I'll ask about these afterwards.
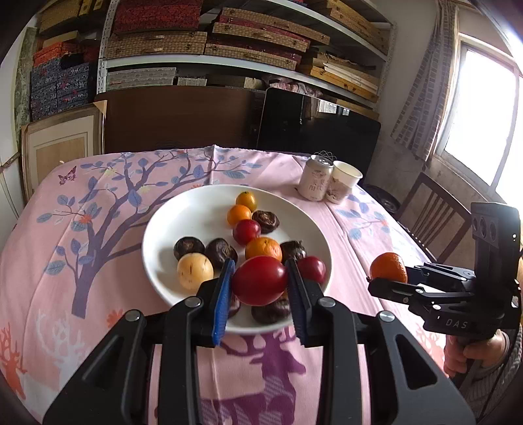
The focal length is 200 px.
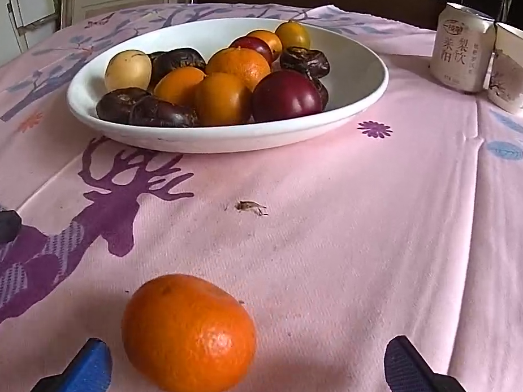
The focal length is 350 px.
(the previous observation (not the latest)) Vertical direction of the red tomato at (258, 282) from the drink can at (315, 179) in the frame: down
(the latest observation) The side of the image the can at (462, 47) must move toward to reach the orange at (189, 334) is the left.
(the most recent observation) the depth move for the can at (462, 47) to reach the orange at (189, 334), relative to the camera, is closer
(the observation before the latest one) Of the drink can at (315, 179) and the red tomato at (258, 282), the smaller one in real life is the red tomato.
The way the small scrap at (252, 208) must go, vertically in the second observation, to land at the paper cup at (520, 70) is up.
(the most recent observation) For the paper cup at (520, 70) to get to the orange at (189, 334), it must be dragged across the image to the left.
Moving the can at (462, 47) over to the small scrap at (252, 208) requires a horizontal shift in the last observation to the left.
